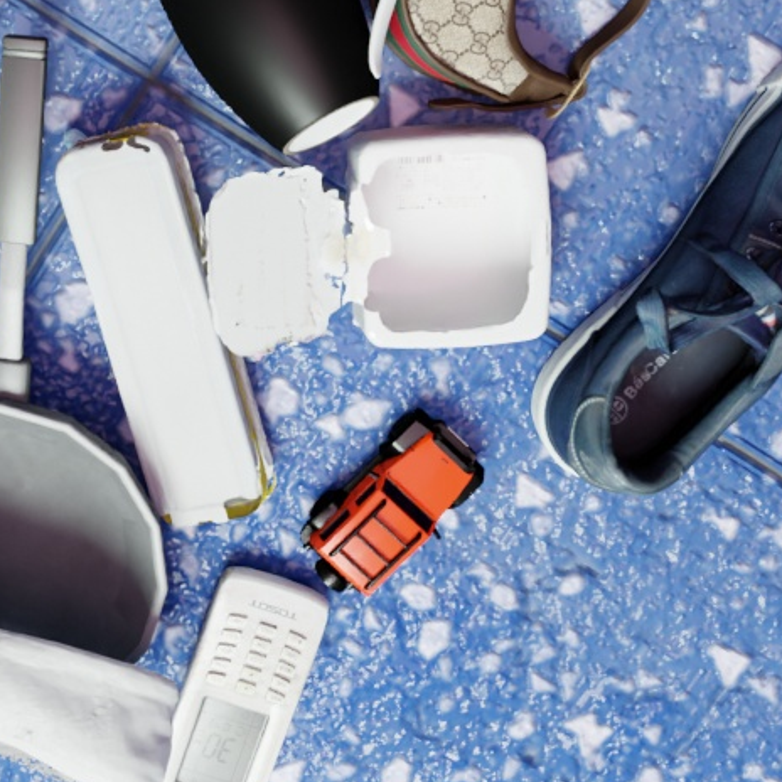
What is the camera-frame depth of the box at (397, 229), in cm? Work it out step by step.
Opposite edges: (207, 249), (550, 232)
Real span across the line of sight ≈ 16.9 cm
Span in the image = √((550 − 207)² + (249 − 232)²) = 343 px
Focal length ≈ 1550 px
Distance = focal length × real span ÷ span in the image = 1550 × 16.9 ÷ 343 = 76.4 cm
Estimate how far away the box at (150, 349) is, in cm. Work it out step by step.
Opposite edges: (112, 130), (224, 522)
Real span across the line of sight ≈ 20.5 cm
Span in the image = √((224 − 112)² + (522 − 130)²) = 408 px
Distance = focal length × real span ÷ span in the image = 1550 × 20.5 ÷ 408 = 77.9 cm
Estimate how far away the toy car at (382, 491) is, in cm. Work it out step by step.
Opposite edges: (458, 435), (319, 575)
Real span across the line of sight ≈ 10.1 cm
Span in the image = √((458 − 319)² + (575 − 435)²) = 197 px
Distance = focal length × real span ÷ span in the image = 1550 × 10.1 ÷ 197 = 79.5 cm
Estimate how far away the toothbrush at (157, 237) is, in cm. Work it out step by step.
Opposite edges: (112, 133), (172, 376)
Real span across the line of sight ≈ 12.8 cm
Span in the image = √((172 − 112)² + (376 − 133)²) = 250 px
Distance = focal length × real span ÷ span in the image = 1550 × 12.8 ÷ 250 = 79.4 cm
